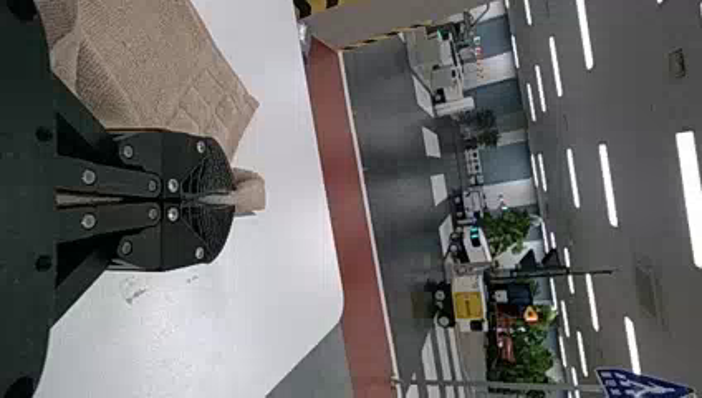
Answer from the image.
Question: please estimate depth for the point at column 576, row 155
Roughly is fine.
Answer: 7.2 m.

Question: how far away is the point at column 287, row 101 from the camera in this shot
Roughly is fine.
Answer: 0.5 m.

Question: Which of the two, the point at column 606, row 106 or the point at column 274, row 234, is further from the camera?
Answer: The point at column 606, row 106.

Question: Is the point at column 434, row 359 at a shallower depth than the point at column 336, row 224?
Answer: No.

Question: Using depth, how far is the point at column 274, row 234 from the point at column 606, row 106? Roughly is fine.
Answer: 6.1 m.

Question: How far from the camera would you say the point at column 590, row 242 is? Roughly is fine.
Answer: 7.2 m.

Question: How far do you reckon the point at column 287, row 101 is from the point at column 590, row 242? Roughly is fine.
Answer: 8.3 m.

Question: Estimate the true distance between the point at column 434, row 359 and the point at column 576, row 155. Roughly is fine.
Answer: 5.2 m.

